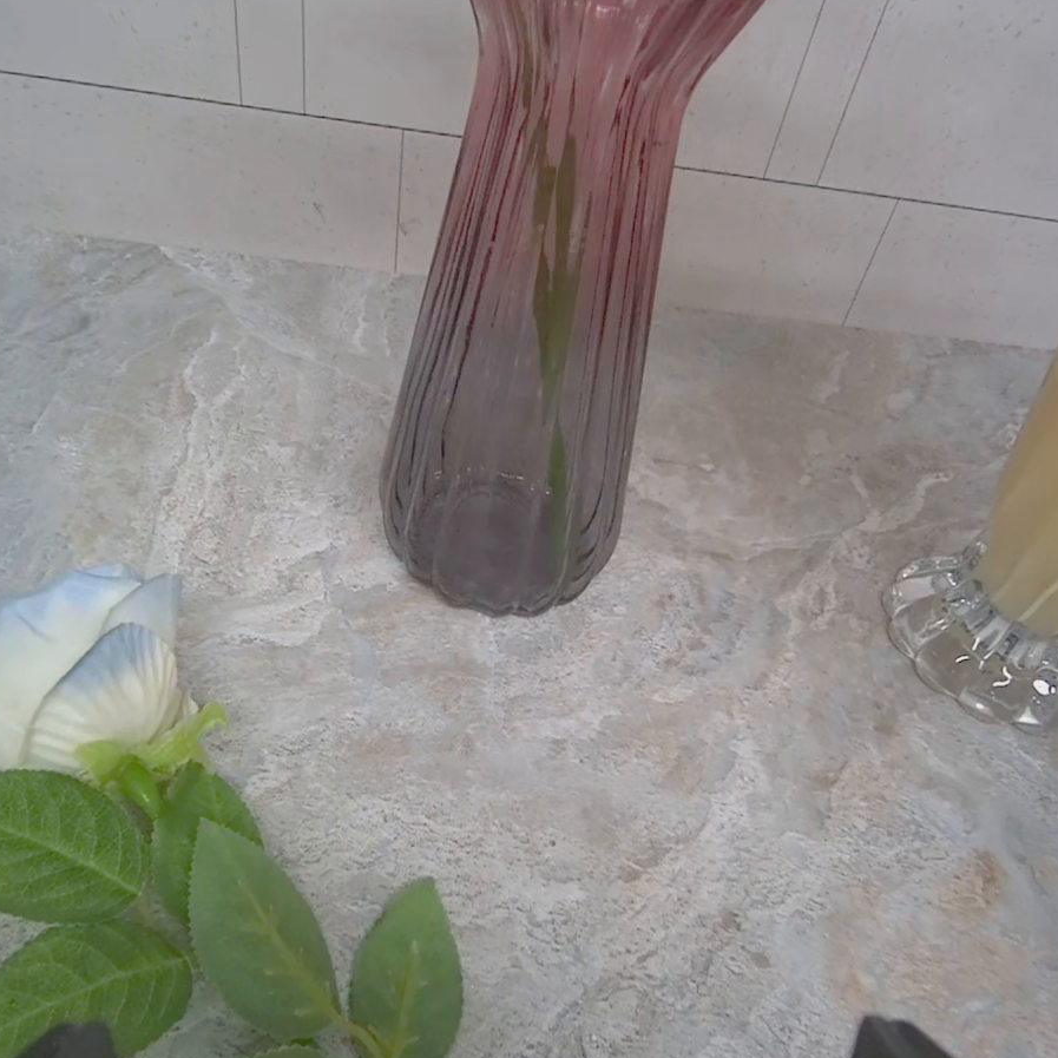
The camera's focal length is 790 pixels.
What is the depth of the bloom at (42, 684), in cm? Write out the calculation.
Real span ≈ 4.5 cm
Opposite edges: (35, 592), (49, 768)
Apparent span = √((49 - 35)² + (768 - 592)²) = 177 px
Depth = focal length × real span / apparent span = 790 × 4.5 / 177 = 20.1 cm
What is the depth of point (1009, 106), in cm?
48.6
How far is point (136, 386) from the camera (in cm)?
38.8
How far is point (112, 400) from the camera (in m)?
0.378
